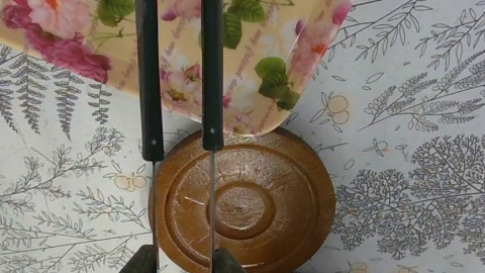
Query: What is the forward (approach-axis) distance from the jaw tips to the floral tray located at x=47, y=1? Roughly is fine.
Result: 13 centimeters or so.
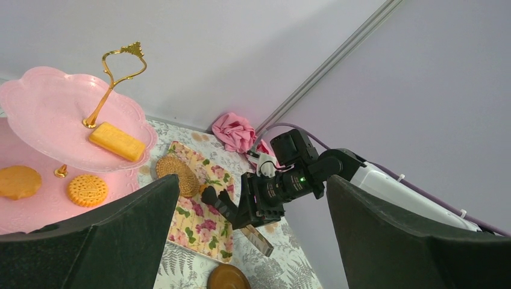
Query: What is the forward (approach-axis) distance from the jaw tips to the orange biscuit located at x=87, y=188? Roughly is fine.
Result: 10 centimeters or so.
